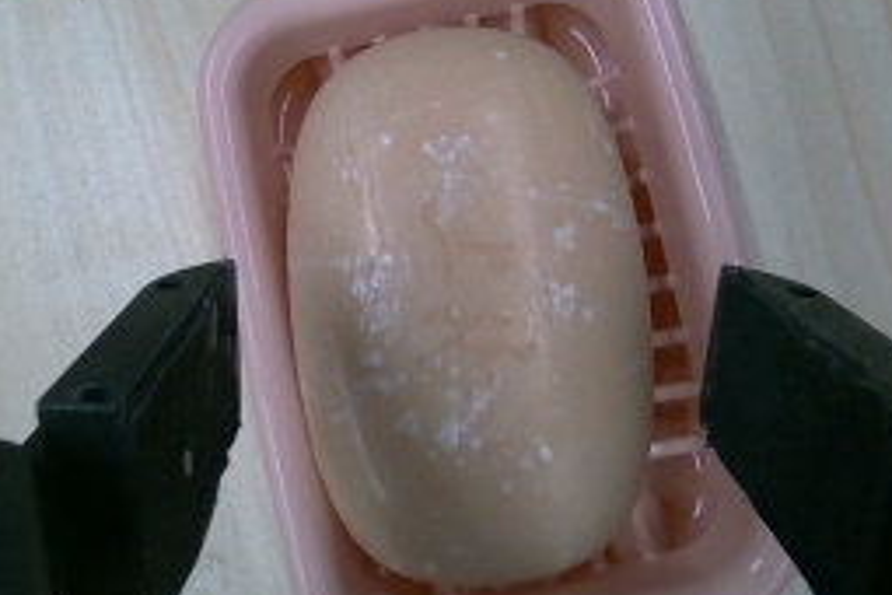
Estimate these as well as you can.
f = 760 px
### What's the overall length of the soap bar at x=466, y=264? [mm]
roughly 89 mm

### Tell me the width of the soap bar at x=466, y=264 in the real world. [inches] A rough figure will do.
roughly 2 in

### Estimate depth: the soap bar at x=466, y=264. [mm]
roughly 116 mm

